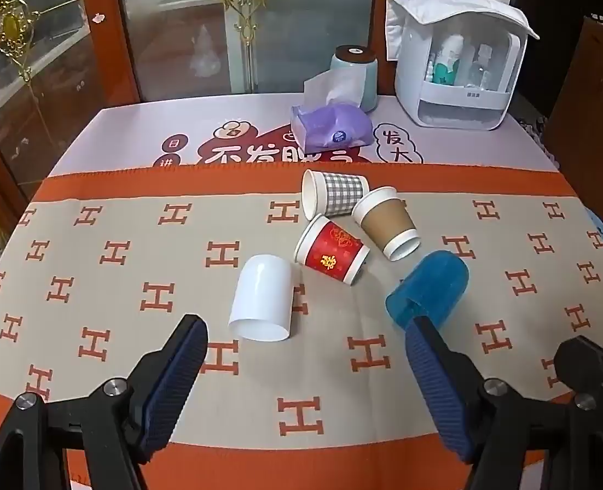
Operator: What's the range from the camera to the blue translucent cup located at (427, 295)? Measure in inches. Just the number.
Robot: 14.9
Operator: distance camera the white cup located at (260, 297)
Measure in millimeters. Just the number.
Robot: 379
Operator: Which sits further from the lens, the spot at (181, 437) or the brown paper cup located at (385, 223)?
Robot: brown paper cup located at (385, 223)
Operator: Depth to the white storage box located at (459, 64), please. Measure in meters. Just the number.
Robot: 0.610
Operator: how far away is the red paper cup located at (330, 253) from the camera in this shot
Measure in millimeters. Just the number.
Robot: 421
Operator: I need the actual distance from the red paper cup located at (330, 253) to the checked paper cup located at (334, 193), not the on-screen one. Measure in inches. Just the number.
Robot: 4.2
